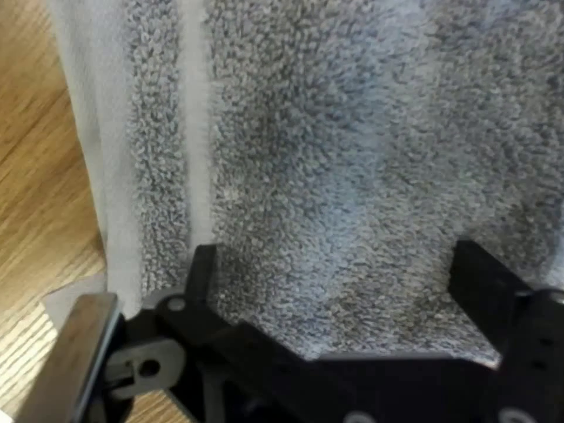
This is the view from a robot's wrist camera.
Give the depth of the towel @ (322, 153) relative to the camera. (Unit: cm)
15.2 centimeters.
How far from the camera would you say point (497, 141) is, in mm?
153 millimeters.
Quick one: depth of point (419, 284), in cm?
16.9 centimeters.
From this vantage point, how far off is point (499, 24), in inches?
5.6 inches.
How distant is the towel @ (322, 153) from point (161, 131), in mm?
58 millimeters.
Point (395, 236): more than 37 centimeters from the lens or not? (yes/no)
No.
